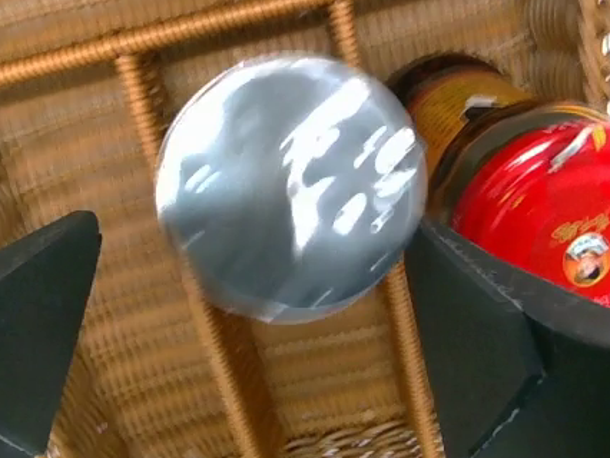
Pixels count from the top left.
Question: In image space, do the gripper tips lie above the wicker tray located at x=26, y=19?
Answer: no

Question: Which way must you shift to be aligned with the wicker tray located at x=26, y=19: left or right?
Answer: left

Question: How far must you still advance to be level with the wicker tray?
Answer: about 13.2 centimetres

